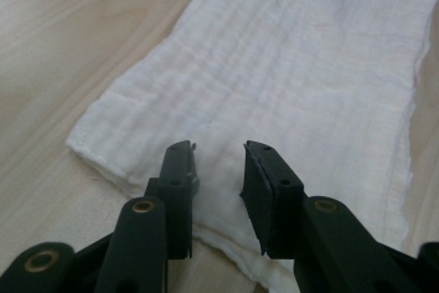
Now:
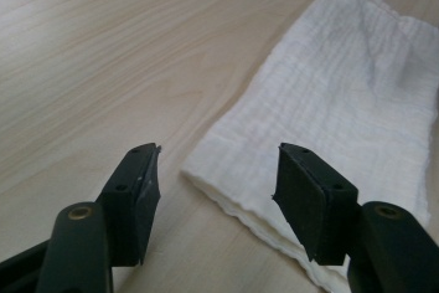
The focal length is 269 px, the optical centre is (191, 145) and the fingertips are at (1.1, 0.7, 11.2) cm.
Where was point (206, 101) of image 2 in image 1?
[151, 18]
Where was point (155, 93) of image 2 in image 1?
[91, 13]
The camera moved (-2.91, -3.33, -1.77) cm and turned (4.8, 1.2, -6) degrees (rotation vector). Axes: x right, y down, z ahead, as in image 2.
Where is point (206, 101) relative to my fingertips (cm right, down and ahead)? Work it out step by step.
Same point in image 1: (151, 18)
Lens distortion: small
Without the rotation = (151, 18) rotated by (-4.8, -1.2, 6) degrees = (159, 41)
Disparity in y = 41 - 101 = -60 px
Pixels from centre = 41 - 145 = -104 px
Depth = (focal length * move down - pixels from centre * move ahead) / disparity = (269 * (-3.33) - (-104) * (-1.77)) / (-60) = (-895.77 - 184.08) / (-60) = -1079.85 / (-60) = 18.0 cm
Right of the camera = (x - centre x) * depth / focal length = (206 - 191) * 18.0 / 269 = 1.0 cm
Down from the camera = (y - centre y) * depth / focal length = (101 - 145) * 18.0 / 269 = -2.9 cm
From the fingertips = (right, down, depth) - fingertips = (1.0, -2.9, 18.0) - (1.1, 0.7, 11.2) = (-0.1, -3.6, 6.8) cm
Would the fingertips close on that exact spot? no
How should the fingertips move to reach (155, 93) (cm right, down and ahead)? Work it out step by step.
Same point in image 1: (91, 13)
Lens distortion: small
Without the rotation = (91, 13) rotated by (-4.8, -1.2, 6) degrees = (101, 29)
Disparity in y = 29 - 93 = -64 px
Pixels from centre = 29 - 145 = -116 px
Depth = (focal length * move down - pixels from centre * move ahead) / disparity = (269 * (-3.33) - (-116) * (-1.77)) / (-64) = (-895.77 - 205.32) / (-64) = -1101.09 / (-64) = 17.2 cm
Right of the camera = (x - centre x) * depth / focal length = (155 - 191) * 17.2 / 269 = -2.3 cm
Down from the camera = (y - centre y) * depth / focal length = (93 - 145) * 17.2 / 269 = -3.3 cm
From the fingertips = (right, down, depth) - fingertips = (-2.3, -3.3, 17.2) - (1.1, 0.7, 11.2) = (-3.4, -4.0, 6.0) cm
Would the fingertips close on that exact spot? no
